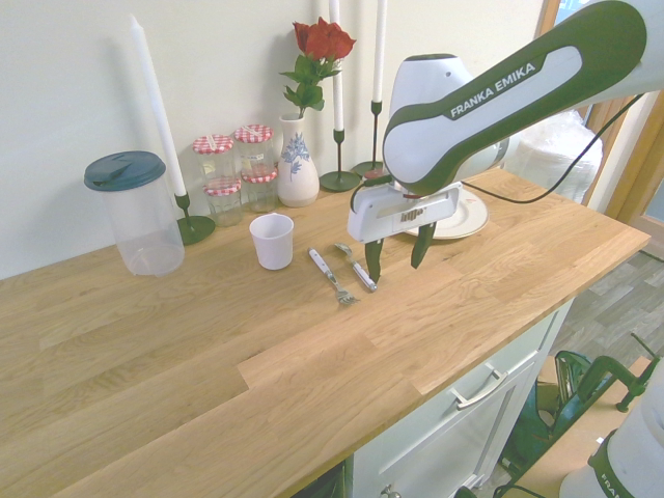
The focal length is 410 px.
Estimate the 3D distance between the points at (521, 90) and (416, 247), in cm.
38.4
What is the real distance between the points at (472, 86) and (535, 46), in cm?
5.8
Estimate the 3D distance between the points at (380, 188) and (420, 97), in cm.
13.6
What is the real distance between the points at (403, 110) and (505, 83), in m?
0.116
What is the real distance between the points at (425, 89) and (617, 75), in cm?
22.8
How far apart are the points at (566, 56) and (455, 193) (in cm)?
33.6
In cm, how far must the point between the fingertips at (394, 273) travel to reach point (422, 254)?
5.8
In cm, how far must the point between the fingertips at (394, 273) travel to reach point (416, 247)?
5.9
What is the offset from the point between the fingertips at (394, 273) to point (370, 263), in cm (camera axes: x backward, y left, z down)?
4.3, 4.6, -2.0
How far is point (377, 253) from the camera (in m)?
0.643
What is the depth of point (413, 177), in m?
0.436
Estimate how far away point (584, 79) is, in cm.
31.0
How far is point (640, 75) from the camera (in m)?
0.304
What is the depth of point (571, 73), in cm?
31.6
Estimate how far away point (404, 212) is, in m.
0.614
